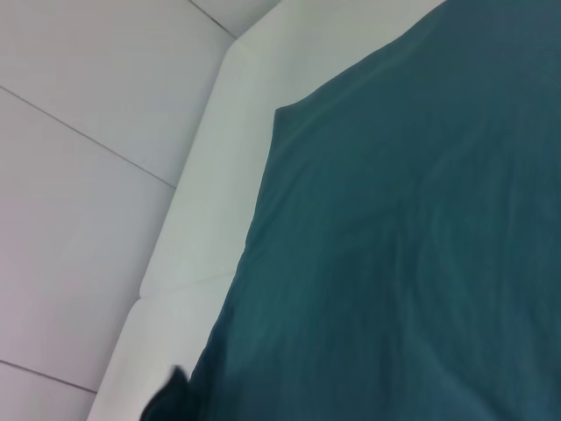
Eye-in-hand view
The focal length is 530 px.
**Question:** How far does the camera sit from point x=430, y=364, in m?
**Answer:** 0.383 m

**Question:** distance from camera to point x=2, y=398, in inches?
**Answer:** 30.3 in

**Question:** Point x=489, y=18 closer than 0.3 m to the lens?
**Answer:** no

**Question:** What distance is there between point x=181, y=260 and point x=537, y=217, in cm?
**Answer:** 55.8 cm

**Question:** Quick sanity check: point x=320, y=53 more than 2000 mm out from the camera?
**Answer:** no

